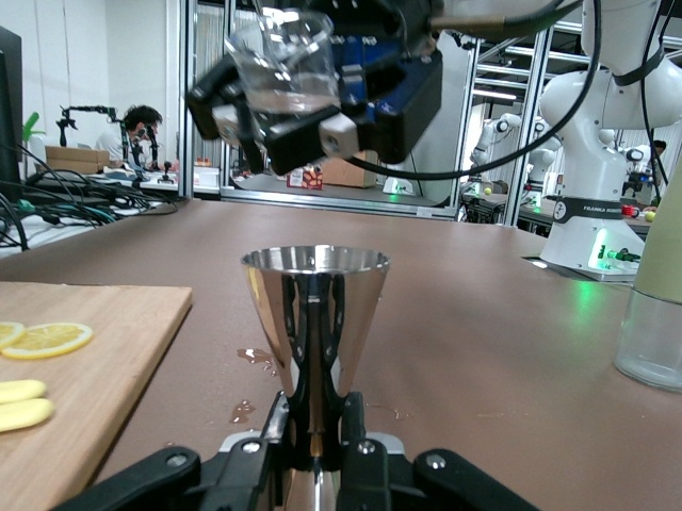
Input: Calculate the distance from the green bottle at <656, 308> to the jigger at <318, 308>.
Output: Close to 40.0 centimetres.
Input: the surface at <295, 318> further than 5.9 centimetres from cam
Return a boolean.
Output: True
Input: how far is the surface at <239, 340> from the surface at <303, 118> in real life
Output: About 24.0 centimetres, straight-line.
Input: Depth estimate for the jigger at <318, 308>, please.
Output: Somewhere near 10.8 centimetres.
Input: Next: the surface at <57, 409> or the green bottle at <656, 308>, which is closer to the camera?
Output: It looks like the surface at <57, 409> is nearer.
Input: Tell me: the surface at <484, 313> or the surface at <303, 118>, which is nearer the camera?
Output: The surface at <303, 118> is the nearer one.
